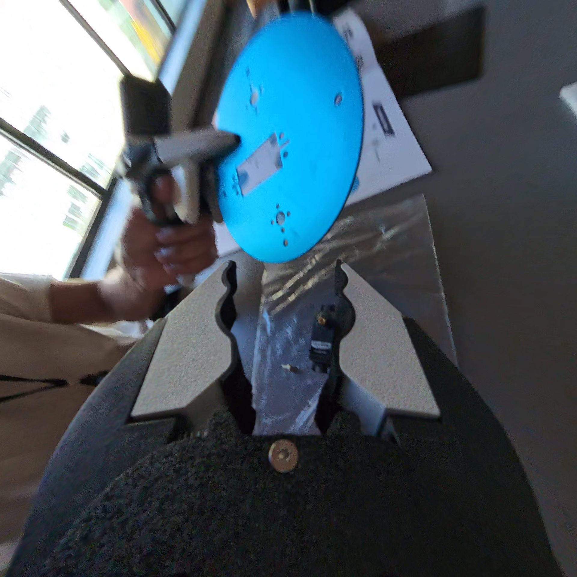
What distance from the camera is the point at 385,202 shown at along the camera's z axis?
253mm

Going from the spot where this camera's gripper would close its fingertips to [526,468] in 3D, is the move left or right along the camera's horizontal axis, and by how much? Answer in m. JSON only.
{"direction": "right", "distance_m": 0.139}

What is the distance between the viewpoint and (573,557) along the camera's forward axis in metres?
0.12

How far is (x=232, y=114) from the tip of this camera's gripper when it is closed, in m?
0.10

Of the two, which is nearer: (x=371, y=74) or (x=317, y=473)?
(x=317, y=473)

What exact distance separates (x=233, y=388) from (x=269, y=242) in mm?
99

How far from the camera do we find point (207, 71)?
2773mm

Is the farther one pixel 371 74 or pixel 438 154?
pixel 371 74

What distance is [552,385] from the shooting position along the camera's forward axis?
14.9cm

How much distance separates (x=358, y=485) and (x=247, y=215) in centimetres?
15.1

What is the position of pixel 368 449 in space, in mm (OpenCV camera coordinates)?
(17, 33, 50)

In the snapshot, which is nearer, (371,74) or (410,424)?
(410,424)

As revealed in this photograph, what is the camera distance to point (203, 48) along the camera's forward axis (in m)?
2.77

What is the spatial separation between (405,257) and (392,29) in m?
0.37

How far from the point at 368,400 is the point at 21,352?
0.52m

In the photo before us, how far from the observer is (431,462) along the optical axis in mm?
52

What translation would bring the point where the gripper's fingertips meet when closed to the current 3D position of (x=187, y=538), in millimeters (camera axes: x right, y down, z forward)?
(-16, 56, -113)

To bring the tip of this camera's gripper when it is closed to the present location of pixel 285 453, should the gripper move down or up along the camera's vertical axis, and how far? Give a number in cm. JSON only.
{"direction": "down", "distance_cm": 5.1}

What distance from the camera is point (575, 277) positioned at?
0.538 feet

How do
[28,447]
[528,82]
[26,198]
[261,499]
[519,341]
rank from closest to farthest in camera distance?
[261,499] → [519,341] → [528,82] → [28,447] → [26,198]

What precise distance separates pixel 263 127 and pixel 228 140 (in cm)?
2.9

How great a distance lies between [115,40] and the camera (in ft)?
7.00

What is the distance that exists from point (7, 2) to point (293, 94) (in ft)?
9.03

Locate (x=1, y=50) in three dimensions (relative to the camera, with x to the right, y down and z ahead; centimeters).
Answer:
(-169.5, -140.9, 143.1)

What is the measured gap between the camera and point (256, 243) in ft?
0.53

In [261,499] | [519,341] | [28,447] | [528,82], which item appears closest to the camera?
[261,499]

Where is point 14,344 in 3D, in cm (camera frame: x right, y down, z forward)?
(-41.2, 8.4, 36.3)
